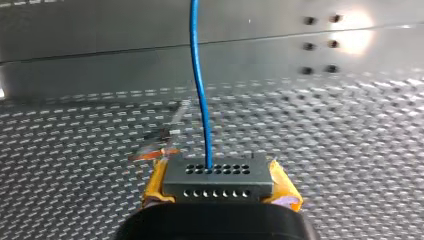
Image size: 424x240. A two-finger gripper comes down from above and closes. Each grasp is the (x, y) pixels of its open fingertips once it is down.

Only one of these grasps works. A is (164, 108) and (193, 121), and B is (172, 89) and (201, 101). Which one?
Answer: A

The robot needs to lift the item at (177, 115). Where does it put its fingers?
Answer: [[168, 109], [189, 119]]

